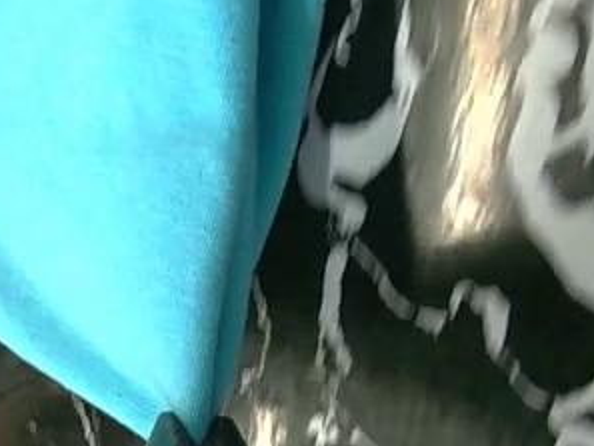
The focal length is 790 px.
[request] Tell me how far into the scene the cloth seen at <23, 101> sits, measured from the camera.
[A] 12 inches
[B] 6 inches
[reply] B
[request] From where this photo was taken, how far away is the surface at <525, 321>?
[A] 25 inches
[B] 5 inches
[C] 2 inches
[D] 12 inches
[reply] B
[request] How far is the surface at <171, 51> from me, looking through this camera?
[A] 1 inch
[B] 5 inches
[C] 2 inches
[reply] B
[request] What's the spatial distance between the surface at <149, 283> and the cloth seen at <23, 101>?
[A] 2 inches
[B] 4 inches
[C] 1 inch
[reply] A
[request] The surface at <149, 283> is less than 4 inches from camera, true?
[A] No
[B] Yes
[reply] A
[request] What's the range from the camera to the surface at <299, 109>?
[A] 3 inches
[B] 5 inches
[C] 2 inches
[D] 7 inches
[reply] B
